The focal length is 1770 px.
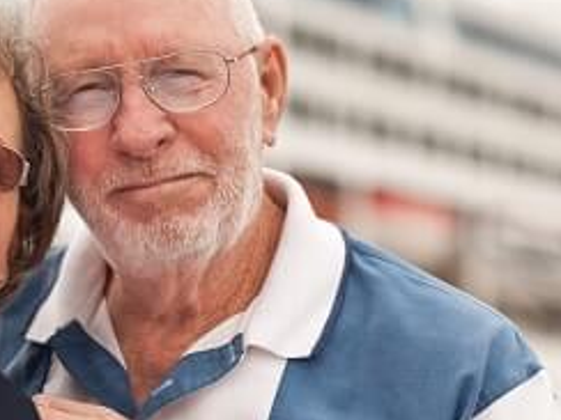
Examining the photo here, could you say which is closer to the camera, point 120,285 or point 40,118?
point 40,118

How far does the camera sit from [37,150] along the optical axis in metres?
2.40

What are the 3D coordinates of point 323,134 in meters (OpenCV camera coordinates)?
(0.51, -0.92, 21.77)

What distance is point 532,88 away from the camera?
26.9m

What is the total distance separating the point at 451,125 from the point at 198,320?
72.4 feet

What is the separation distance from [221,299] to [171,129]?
0.31 meters

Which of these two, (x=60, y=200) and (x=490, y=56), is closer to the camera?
(x=60, y=200)

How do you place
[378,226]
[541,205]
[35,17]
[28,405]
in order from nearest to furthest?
1. [28,405]
2. [35,17]
3. [378,226]
4. [541,205]

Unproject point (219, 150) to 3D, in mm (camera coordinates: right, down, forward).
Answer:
(-95, -94, 2783)

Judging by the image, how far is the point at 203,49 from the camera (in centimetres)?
273

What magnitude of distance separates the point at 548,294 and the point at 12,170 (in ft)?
73.6

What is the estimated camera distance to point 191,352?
2752 mm

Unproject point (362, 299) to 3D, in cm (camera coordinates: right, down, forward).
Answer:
(12, 14, 273)

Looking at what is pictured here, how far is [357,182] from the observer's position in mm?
22302

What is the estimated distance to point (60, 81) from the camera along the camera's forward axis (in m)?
2.69

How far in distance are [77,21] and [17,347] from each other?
25.2 inches

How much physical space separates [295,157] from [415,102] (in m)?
3.19

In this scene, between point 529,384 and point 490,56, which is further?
point 490,56

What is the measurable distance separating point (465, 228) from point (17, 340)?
2132 centimetres

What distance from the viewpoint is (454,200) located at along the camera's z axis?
2432 centimetres

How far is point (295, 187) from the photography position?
3026 millimetres

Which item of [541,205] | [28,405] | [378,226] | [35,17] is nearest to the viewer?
[28,405]

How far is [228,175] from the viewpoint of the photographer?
9.14 ft
